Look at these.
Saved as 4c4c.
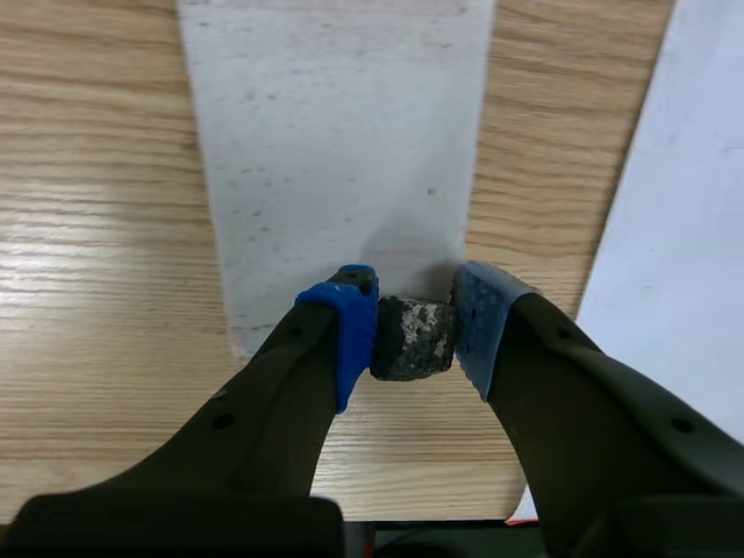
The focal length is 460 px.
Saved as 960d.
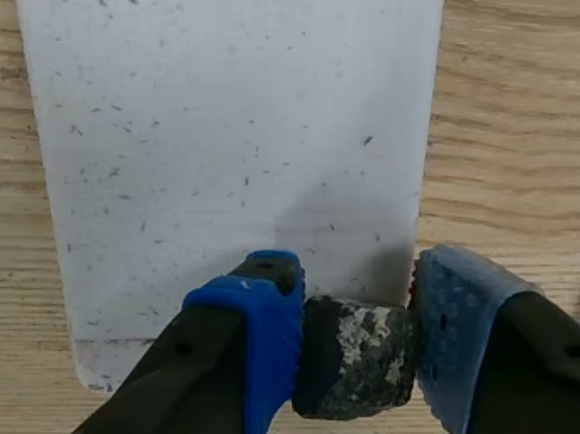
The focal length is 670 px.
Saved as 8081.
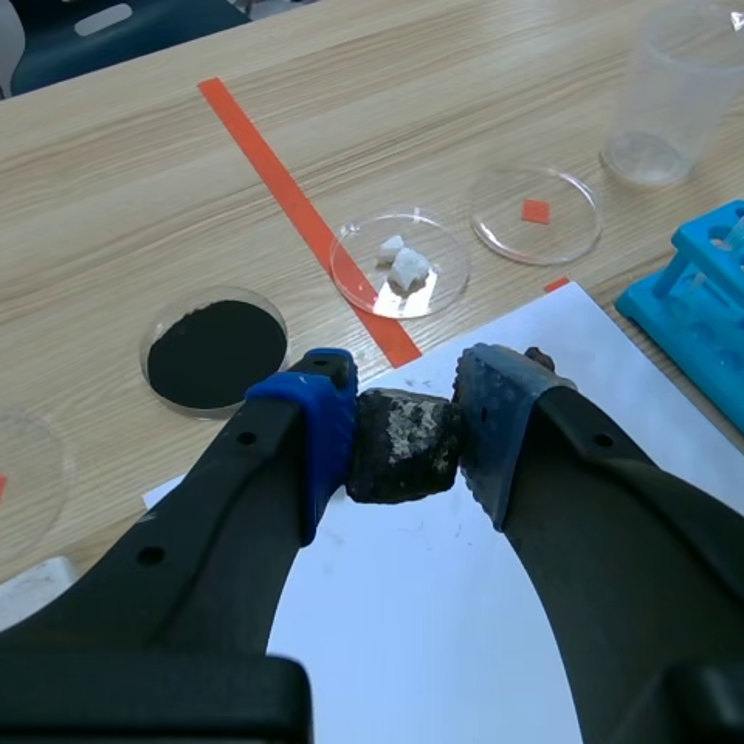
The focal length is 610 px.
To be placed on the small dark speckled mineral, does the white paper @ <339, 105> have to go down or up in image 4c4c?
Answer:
down
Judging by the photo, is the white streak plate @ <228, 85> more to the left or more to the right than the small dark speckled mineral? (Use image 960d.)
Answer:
left
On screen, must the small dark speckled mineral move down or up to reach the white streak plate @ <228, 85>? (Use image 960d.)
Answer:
up
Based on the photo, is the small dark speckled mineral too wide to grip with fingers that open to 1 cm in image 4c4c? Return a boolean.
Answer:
true
